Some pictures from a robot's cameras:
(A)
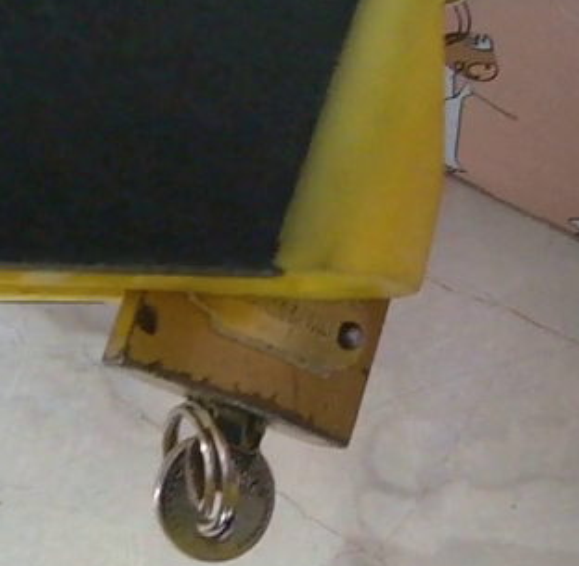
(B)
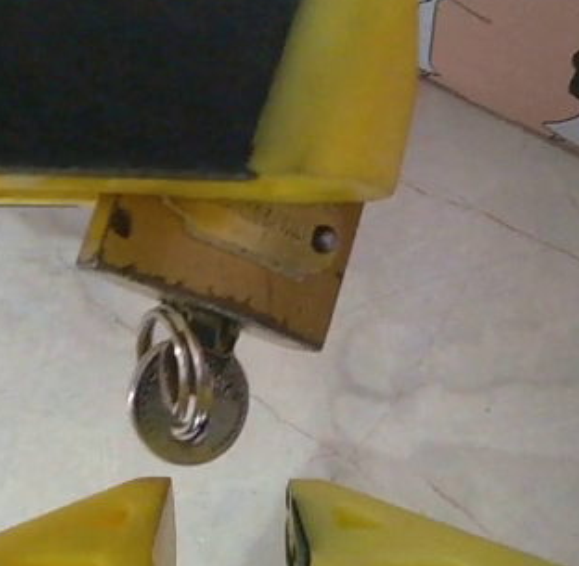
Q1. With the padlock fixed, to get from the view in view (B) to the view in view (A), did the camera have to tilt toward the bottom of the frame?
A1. no

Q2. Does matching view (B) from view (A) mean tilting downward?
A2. yes

